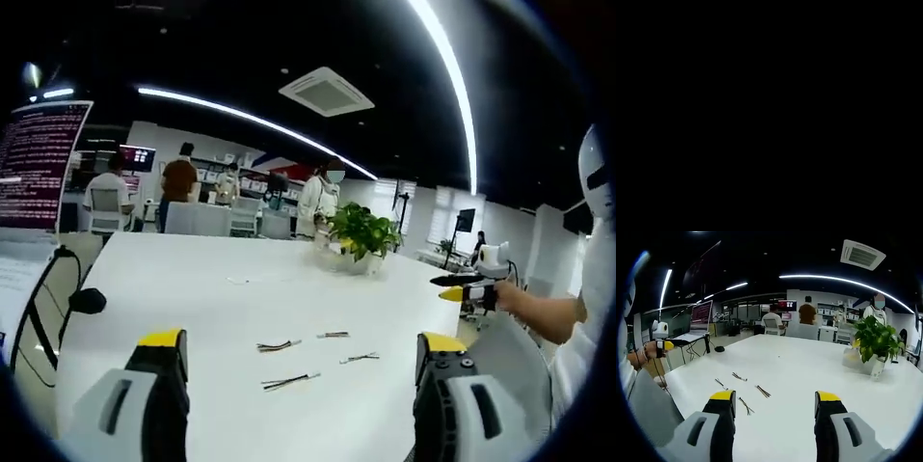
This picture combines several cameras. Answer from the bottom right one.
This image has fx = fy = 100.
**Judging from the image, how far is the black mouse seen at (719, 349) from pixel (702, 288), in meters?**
The 3D distance between the black mouse seen at (719, 349) and pixel (702, 288) comes to 0.579m.

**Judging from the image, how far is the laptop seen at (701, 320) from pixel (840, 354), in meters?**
The 3D distance between the laptop seen at (701, 320) and pixel (840, 354) comes to 1.143m.

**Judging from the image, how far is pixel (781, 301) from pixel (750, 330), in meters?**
The 3D distance between pixel (781, 301) and pixel (750, 330) comes to 2.369m.

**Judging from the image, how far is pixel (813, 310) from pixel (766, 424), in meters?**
The 3D distance between pixel (813, 310) and pixel (766, 424) comes to 2.585m.

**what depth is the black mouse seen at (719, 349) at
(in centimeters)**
The black mouse seen at (719, 349) has a depth from the camera of 69.6cm.

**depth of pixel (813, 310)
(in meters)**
Pixel (813, 310) appears at a camera distance of 2.287m.

